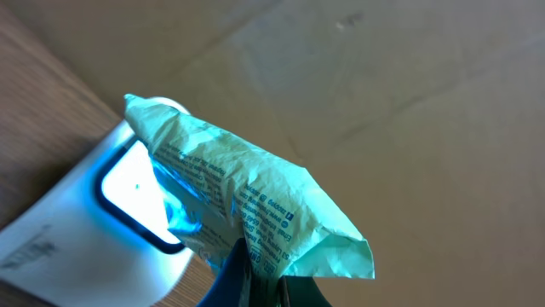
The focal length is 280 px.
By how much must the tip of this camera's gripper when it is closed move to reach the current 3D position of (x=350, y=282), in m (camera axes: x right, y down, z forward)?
(0.122, 0.162, 0.322)

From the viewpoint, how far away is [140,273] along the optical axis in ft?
0.504

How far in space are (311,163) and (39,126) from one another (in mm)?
236

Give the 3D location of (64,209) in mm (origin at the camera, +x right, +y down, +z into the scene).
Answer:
(-99, 27, 132)

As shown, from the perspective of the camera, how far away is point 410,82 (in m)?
0.247

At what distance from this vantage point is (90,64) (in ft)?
0.821

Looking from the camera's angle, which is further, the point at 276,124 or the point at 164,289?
the point at 276,124

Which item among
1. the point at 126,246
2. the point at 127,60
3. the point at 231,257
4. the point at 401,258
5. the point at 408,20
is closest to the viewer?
the point at 231,257

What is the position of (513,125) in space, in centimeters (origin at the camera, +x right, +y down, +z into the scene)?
(23.4, -2.6, 26.4)

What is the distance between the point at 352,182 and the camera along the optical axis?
31.3 cm

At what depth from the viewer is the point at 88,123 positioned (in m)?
0.227

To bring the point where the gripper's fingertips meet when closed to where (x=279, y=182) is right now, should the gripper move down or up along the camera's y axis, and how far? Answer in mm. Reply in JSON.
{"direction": "up", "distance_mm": 25}

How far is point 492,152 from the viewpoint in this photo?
28.1 centimetres

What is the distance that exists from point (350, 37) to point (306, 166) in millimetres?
137

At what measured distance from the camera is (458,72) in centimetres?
24.0

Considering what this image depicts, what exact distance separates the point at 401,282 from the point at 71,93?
1.547 feet

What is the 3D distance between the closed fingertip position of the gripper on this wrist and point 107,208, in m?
0.095

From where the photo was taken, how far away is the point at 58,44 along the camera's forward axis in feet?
0.775

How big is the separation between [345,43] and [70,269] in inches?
9.59

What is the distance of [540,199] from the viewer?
1.024ft

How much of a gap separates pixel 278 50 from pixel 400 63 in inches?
4.18

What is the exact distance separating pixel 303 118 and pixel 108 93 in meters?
0.188

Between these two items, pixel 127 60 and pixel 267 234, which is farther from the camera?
pixel 127 60

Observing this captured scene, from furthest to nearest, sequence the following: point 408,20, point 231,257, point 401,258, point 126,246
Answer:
point 401,258
point 408,20
point 126,246
point 231,257

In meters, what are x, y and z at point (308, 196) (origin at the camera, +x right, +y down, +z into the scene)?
(0.011, 0.013, 0.083)

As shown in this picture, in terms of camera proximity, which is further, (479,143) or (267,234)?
(479,143)

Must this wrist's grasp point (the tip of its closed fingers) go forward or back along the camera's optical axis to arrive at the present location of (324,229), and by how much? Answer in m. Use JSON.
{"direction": "back", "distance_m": 0.019}
